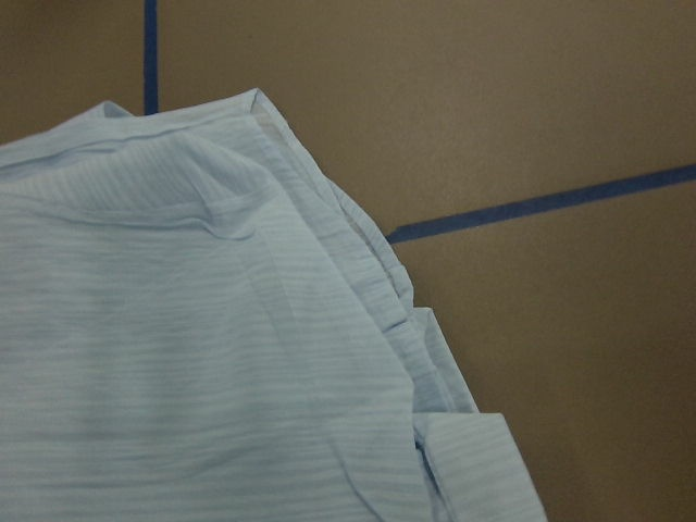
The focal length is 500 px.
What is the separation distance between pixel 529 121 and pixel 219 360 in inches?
9.17

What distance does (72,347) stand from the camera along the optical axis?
0.854 feet

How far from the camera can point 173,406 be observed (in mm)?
244

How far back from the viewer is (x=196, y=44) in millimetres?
375

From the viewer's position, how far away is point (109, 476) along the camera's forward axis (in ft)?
0.762

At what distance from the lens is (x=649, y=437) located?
0.739 feet

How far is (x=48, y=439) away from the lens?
24.1cm

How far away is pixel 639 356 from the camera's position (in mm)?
242

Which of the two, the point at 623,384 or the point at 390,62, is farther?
the point at 390,62

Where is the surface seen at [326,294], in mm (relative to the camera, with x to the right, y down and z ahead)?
(-12, 18, 264)

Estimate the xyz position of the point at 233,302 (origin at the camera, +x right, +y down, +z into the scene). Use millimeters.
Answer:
(-62, 23, 267)

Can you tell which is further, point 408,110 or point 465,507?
point 408,110

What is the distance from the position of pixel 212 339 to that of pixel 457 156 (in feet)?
0.584

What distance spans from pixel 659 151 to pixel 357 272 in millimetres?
193

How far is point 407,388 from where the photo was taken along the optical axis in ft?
0.774

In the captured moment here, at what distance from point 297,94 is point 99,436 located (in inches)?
9.38

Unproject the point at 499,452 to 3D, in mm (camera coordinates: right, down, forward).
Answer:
(66, 85, 220)

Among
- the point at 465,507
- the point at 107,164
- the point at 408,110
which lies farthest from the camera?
the point at 408,110

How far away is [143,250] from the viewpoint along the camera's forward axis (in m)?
0.283

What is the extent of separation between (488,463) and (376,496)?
51 millimetres

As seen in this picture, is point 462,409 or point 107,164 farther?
point 107,164

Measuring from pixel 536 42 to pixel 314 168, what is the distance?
18.0cm

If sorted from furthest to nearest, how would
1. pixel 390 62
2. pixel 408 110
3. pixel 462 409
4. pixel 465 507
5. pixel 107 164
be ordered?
pixel 390 62
pixel 408 110
pixel 107 164
pixel 462 409
pixel 465 507
